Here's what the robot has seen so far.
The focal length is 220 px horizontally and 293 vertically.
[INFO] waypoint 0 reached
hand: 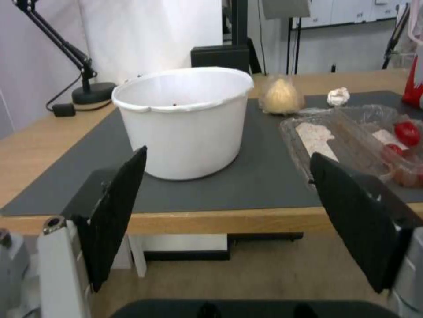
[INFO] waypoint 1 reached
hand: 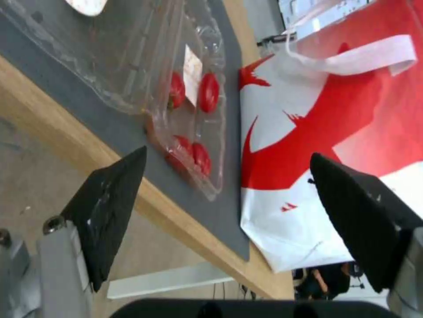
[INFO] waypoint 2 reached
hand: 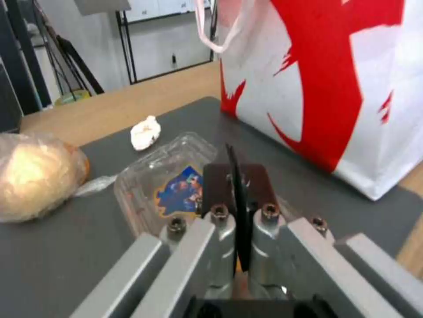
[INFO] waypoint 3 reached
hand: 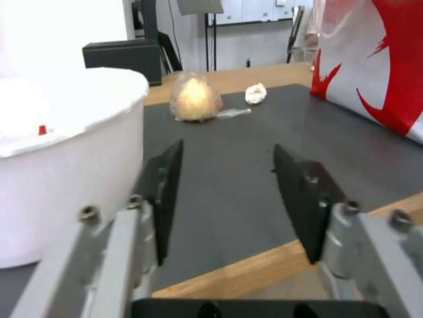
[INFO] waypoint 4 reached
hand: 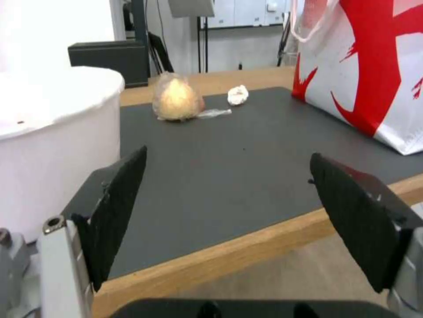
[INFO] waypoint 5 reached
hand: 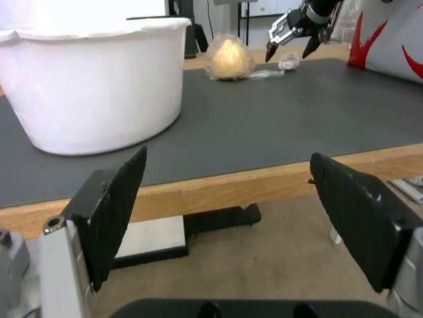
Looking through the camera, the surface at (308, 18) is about 16.2 inches away.
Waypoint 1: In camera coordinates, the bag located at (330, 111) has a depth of 10.9 inches.
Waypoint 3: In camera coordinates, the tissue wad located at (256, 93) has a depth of 19.3 inches.
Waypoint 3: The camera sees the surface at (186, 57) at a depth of 123.9 inches.
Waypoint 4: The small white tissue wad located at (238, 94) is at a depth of 20.0 inches.
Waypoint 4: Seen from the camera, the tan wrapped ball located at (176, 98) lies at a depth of 16.2 inches.
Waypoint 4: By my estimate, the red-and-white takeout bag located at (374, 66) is 12.6 inches from the camera.
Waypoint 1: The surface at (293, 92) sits 12.8 inches from the camera.
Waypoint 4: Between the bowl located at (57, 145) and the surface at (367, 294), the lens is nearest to the bowl located at (57, 145).
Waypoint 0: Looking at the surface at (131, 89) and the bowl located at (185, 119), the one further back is the surface at (131, 89).
